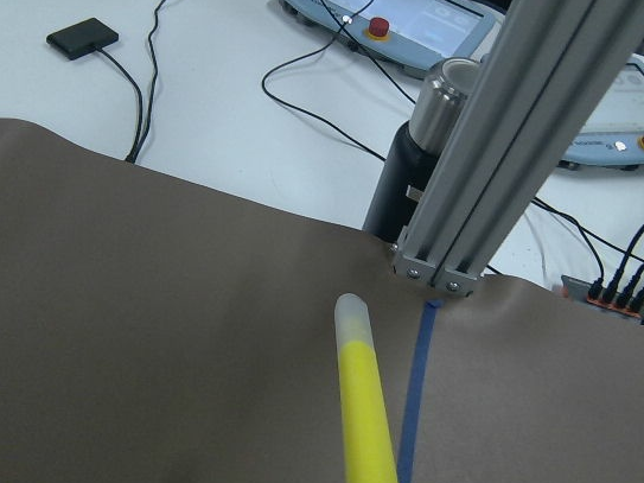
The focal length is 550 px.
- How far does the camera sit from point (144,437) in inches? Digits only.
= 13
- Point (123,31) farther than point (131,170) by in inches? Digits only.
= 10
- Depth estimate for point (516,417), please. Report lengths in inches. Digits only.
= 15
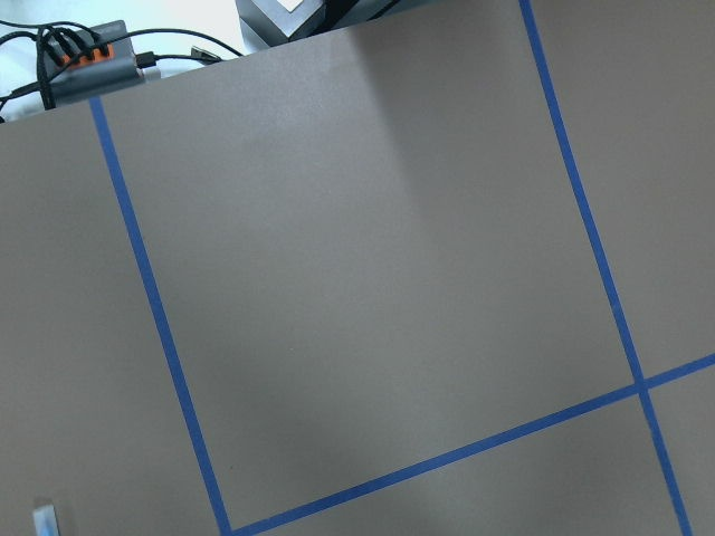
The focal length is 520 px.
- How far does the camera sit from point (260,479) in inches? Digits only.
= 18
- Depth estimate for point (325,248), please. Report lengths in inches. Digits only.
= 19
